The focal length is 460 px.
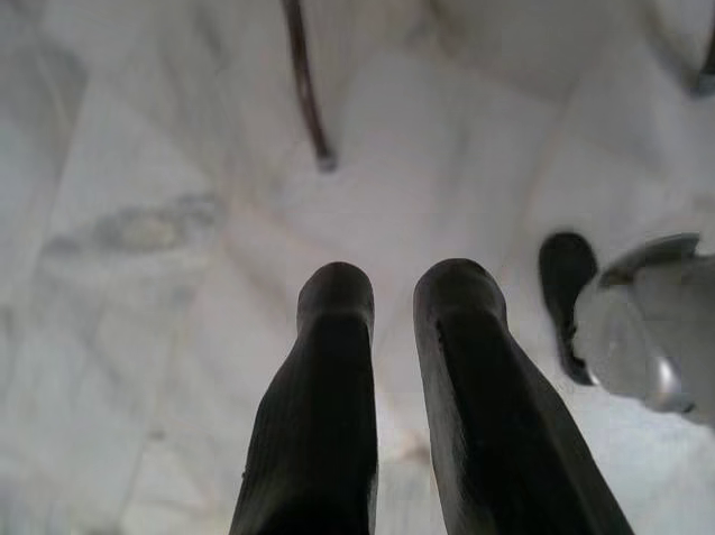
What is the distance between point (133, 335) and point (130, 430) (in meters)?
0.166

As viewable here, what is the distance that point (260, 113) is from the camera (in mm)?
651

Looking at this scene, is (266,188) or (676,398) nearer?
(676,398)

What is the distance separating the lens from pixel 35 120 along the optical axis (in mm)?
825

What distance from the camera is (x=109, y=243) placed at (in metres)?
0.759

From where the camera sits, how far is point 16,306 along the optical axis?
0.833m

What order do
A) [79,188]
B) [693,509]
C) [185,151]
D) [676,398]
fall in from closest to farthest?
1. [676,398]
2. [693,509]
3. [185,151]
4. [79,188]

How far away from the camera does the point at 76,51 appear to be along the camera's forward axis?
80.8cm

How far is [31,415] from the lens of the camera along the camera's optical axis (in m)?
0.842

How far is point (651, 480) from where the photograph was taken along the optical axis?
57.1 cm

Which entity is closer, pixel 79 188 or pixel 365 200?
pixel 365 200

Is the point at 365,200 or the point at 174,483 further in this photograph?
the point at 174,483

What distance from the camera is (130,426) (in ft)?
2.557

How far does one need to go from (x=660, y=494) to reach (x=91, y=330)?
0.879 m

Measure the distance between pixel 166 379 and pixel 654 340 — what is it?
70.1cm

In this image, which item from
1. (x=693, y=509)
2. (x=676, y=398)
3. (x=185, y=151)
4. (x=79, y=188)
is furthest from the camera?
(x=79, y=188)

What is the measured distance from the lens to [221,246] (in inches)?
27.01

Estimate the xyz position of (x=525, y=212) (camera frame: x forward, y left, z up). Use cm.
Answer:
(57.9, -21.3, 7.0)

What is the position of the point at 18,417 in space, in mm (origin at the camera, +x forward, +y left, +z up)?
(851, 626, -278)

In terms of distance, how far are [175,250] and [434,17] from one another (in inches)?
19.67

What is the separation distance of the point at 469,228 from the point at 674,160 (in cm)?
24.7

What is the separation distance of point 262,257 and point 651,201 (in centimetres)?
51.1

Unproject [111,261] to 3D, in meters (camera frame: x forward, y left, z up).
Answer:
(0.758, 0.406, 0.009)
